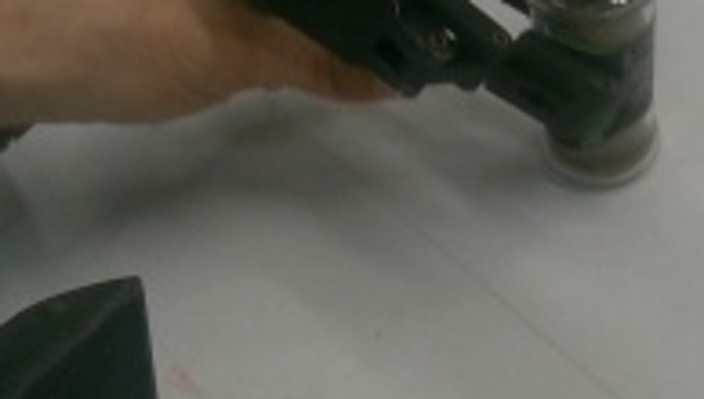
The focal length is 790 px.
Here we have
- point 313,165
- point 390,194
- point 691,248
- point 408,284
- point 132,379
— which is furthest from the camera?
point 313,165

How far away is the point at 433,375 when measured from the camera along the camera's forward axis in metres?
0.240

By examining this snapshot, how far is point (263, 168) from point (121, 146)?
0.226ft

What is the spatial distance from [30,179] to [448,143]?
17.6cm

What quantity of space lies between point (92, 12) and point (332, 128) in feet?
0.351

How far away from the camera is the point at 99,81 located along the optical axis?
24.7 cm

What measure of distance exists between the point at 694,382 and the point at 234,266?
0.162 m

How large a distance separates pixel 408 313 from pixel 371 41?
9.3 cm

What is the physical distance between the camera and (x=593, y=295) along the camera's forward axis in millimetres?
242

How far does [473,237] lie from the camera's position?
0.883 ft

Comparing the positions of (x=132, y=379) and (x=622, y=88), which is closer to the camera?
(x=132, y=379)

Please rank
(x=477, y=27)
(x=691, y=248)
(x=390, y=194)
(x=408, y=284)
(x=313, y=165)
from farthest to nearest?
(x=313, y=165) > (x=390, y=194) > (x=408, y=284) > (x=691, y=248) > (x=477, y=27)

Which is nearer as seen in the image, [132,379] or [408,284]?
[132,379]

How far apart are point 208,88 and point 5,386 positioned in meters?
0.181

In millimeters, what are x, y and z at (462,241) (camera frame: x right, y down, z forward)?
(39, 14, 270)

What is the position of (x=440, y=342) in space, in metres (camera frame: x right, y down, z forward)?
(0.029, 0.045, 0.246)

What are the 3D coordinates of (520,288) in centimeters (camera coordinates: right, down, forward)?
(5.5, 2.9, 25.1)

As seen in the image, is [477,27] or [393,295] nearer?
[477,27]

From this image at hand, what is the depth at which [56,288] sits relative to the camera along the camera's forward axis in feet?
1.009

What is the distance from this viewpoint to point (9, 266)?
0.321m

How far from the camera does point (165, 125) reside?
35.1cm

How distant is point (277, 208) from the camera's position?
11.93 inches

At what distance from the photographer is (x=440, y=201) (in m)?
0.283
